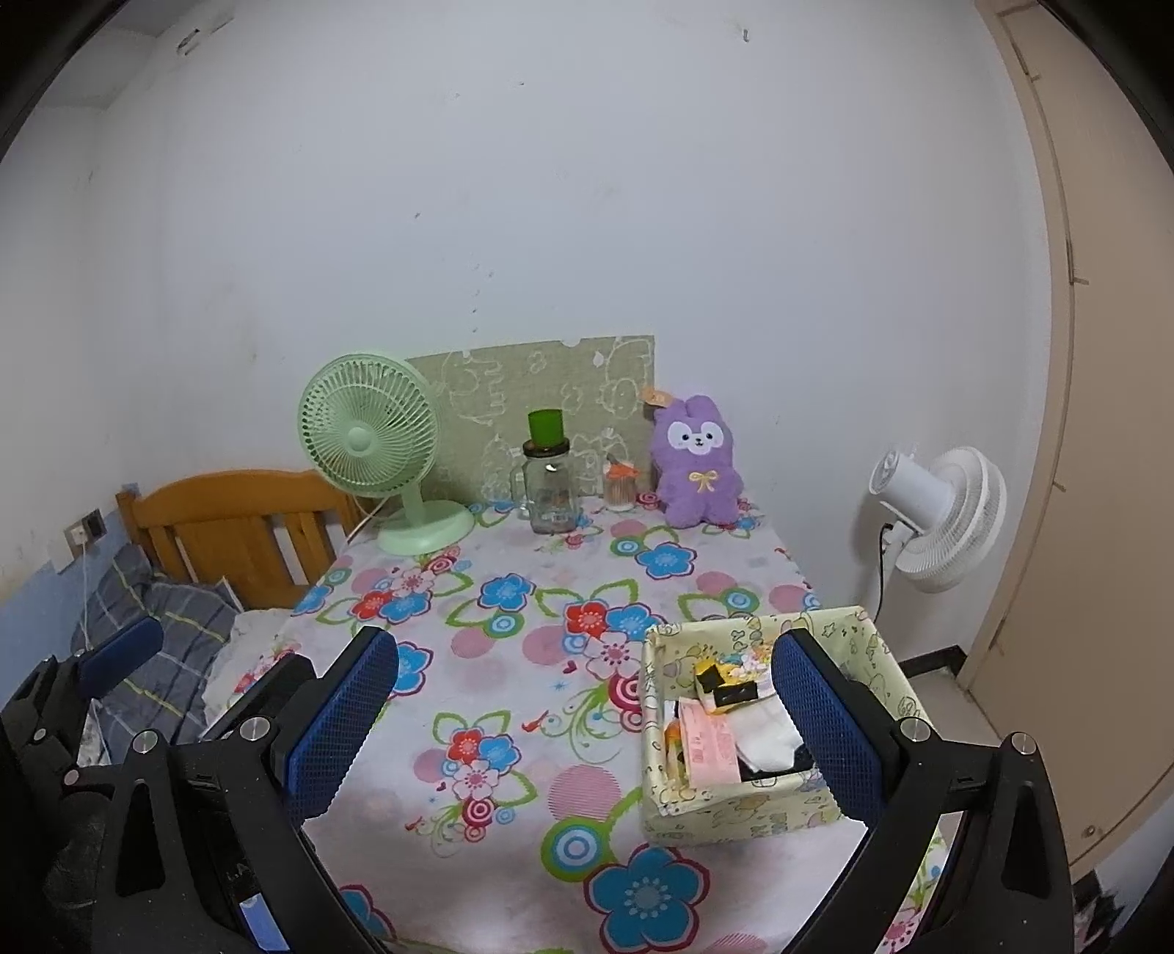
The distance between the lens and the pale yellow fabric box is 8.0 inches.
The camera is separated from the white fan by 24.0 inches.
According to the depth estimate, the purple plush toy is 26.3 inches from the camera.
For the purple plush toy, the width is 4.8 inches.
